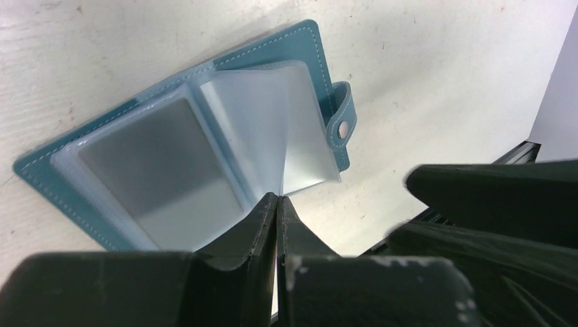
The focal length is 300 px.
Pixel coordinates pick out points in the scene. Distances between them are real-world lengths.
distance the point at (460, 64) to the point at (52, 98): 33.7 cm
the point at (425, 147) depth estimate: 32.6 cm
range to the point at (460, 64): 30.0 cm
viewer distance to the point at (27, 277): 3.1 cm
the point at (52, 98) distance to camera: 12.6 cm
less depth (the point at (230, 81) vs the point at (89, 140)): The point at (89, 140)
